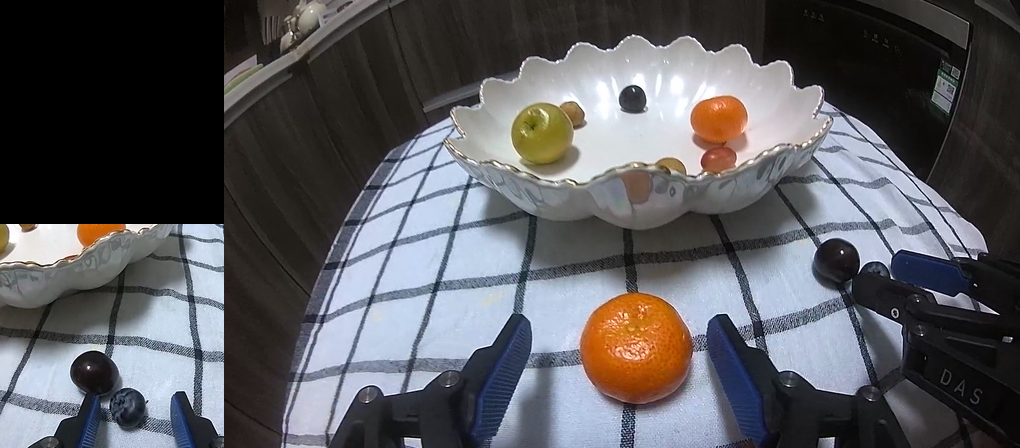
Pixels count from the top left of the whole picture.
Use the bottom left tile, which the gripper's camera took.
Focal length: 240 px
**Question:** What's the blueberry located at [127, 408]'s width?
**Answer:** 21 mm

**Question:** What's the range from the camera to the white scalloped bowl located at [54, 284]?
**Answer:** 140 mm

